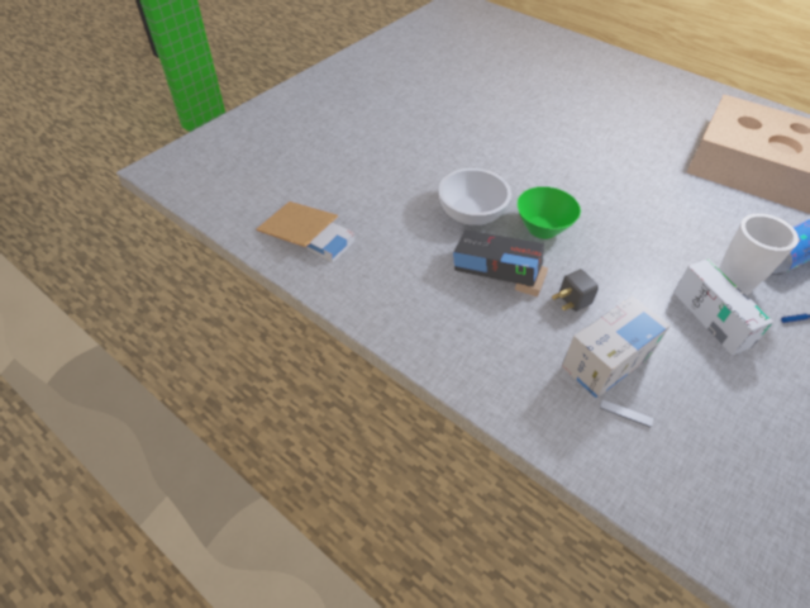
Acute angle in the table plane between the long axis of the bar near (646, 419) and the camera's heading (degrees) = 67
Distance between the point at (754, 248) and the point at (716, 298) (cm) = 8
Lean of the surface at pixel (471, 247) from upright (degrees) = 80
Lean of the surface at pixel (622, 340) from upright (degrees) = 90
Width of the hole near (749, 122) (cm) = 4
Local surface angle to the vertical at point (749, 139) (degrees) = 90
